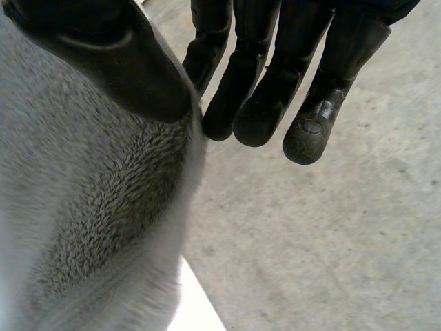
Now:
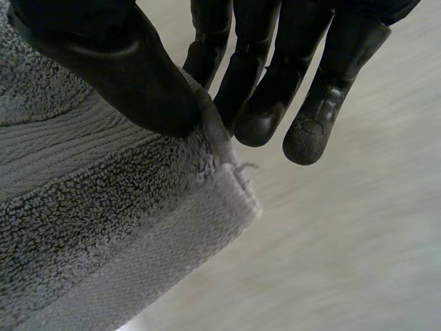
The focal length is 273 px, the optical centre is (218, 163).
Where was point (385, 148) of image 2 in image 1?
[424, 166]
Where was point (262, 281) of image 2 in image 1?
[338, 289]
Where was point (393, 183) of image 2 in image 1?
[439, 194]
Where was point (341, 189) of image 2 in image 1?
[391, 206]
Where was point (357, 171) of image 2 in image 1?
[402, 189]
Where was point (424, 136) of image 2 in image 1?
out of view
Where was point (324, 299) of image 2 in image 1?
[396, 301]
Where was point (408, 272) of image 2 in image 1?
out of view
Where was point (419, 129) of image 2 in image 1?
out of view
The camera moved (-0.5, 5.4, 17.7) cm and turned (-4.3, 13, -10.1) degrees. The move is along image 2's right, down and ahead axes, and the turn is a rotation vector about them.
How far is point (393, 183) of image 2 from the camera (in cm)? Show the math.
In image 1: (439, 194)
Lens distortion: small
Without the rotation = (439, 194) rotated by (4.3, -13, 10.1) degrees = (344, 199)
Shift in x = 344 - 393 = -49 px
Pixels from centre = 344 - 218 = 126 px
Depth = (focal length × move right - pixels from centre × move ahead) / shift = (273 × (-0.5) - 126 × 17.7) / (-49) = (-136.5 - 2230.2) / (-49) = -2366.7 / (-49) = 48.3 cm
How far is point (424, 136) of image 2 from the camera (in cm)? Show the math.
In image 1: out of view, so can't triangulate
Depth ≈ 48.9 cm
